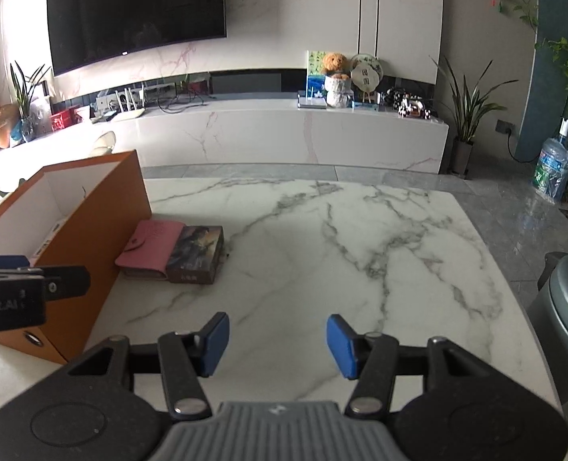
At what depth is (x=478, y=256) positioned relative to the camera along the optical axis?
1.285ft

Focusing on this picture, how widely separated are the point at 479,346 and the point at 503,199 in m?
1.590

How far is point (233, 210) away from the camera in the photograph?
1.577 feet

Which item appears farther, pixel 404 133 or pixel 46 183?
pixel 404 133

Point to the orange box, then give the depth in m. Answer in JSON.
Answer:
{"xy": [83, 219], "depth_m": 0.285}

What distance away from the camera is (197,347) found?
0.095 metres

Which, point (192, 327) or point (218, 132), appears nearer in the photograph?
point (192, 327)

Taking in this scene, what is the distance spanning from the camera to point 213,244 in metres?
0.372

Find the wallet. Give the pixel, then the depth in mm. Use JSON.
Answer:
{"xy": [151, 247], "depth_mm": 373}

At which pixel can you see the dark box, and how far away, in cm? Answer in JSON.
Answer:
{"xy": [195, 253], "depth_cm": 35.8}

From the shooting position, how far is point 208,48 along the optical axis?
1448 mm

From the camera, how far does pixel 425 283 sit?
350mm

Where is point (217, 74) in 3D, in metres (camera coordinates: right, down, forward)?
(-0.390, -0.939, 1.589)

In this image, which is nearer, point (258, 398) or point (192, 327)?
point (258, 398)

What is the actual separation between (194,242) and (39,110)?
2.247 metres

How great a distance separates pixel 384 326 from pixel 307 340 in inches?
3.40

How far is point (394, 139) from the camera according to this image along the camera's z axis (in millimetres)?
1483

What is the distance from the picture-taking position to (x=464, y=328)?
28.9 cm

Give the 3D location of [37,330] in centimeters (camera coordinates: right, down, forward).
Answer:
(-23.2, 9.0, 19.9)

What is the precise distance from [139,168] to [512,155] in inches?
92.74
